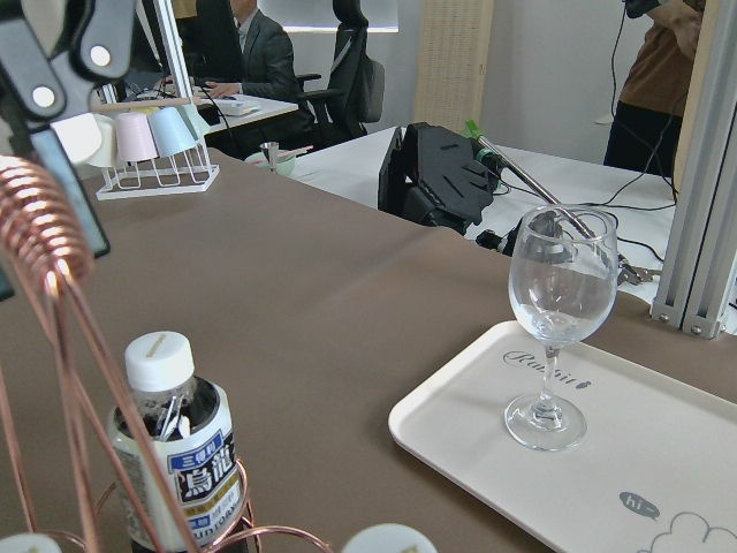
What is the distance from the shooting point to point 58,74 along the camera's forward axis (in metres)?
0.134

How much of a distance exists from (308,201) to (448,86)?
201.8cm

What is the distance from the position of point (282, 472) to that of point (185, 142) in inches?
31.11

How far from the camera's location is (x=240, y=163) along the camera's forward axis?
1234 millimetres

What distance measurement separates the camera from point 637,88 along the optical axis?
54.34 inches

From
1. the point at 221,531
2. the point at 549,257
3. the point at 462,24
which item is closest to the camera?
the point at 221,531

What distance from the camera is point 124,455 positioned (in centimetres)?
26.0

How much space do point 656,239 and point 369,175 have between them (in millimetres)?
692

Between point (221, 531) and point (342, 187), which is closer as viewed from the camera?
point (221, 531)

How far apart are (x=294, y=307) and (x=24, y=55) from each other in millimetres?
559

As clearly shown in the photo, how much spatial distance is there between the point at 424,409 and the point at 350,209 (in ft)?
1.668

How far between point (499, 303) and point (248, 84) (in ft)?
7.511

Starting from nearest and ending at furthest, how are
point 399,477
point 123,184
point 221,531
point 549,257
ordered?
point 221,531
point 549,257
point 399,477
point 123,184

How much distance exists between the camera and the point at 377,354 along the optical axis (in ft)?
1.906

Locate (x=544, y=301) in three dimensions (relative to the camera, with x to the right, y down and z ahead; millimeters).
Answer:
(124, 19, 381)

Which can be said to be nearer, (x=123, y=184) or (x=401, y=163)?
(x=401, y=163)

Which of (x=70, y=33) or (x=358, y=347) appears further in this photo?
(x=358, y=347)

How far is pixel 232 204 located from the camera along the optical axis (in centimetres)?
101.1

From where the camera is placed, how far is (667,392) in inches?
19.37

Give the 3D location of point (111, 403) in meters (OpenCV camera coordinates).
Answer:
(-0.267, 0.133, 0.549)

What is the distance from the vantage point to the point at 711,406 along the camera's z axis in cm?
46.8

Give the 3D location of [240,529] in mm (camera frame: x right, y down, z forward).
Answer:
(-79, 155, 325)

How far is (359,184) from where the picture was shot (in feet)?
4.352
